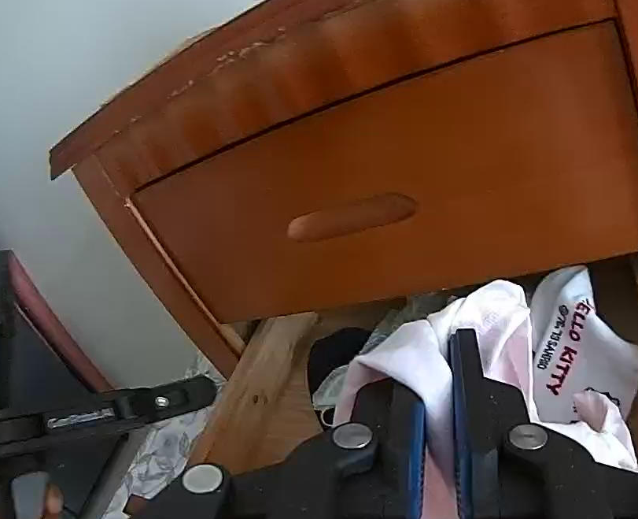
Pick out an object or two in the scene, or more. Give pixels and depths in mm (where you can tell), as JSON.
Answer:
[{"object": "pale pink garment", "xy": [471, 320]}, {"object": "white Hello Kitty cloth", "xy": [573, 344], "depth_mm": 296}]

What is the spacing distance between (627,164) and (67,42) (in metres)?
0.97

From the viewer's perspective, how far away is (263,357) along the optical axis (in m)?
0.47

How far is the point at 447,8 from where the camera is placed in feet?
0.67

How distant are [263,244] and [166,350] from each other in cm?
112.0

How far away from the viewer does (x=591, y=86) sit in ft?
0.67

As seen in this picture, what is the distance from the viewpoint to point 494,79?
0.22 meters

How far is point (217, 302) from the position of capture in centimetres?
43.7

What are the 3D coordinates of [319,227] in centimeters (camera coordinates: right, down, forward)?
(0.0, -2.2, 33.3)

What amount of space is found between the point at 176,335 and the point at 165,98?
1097mm

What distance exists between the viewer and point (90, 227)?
1137 mm

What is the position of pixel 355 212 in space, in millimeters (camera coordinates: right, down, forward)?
(24, -31, 314)

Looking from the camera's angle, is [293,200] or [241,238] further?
[241,238]

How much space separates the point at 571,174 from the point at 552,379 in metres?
0.15

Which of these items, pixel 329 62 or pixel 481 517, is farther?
pixel 329 62

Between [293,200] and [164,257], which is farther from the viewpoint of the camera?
[164,257]

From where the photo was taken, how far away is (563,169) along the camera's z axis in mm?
239

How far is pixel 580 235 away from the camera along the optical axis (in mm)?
261
